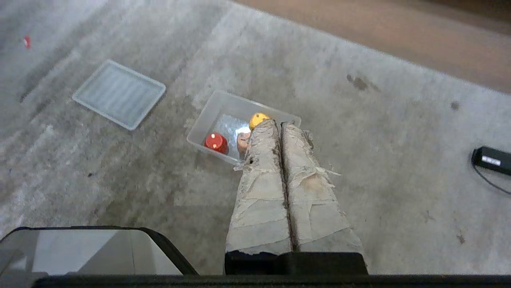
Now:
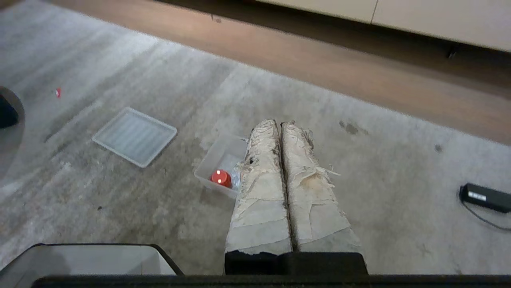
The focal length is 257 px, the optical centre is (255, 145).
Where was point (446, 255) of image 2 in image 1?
[449, 221]
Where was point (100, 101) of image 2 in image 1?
[76, 52]
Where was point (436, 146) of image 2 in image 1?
[453, 103]
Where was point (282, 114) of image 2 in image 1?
[283, 66]
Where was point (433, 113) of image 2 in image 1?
[453, 64]
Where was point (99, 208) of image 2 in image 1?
[89, 174]
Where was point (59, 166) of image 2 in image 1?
[40, 129]
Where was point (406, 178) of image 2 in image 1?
[416, 140]
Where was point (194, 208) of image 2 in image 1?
[189, 174]
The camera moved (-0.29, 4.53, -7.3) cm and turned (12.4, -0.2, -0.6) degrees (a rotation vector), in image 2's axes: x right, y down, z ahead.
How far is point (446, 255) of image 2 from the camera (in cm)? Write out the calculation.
Match in image 1: (449, 221)
Lens distortion: small
Corrected for the turn = (449, 221) rotated by (-12.4, 0.2, 0.6) degrees = (468, 289)
Disparity in y = 289 - 255 = 34 px
Pixels from centre = 289 - 145 = 144 px
Depth = (focal length · move down - pixels from centre · move ahead) / disparity = (257 · 4.53 - 144 · (-7.3)) / 34 = (1164.21 - (-1051.2)) / 34 = 2215.41 / 34 = 65.2 cm
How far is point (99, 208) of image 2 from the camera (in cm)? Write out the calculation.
Match in image 1: (89, 174)
Lens distortion: small
Corrected for the turn = (89, 174) rotated by (-12.4, 0.2, 0.6) degrees = (82, 231)
Disparity in y = 231 - 208 = 23 px
Pixels from centre = 231 - 145 = 86 px
Depth = (focal length · move down - pixels from centre · move ahead) / disparity = (257 · 4.53 - 86 · (-7.3)) / 23 = (1164.21 - (-627.8)) / 23 = 1792.01 / 23 = 77.9 cm
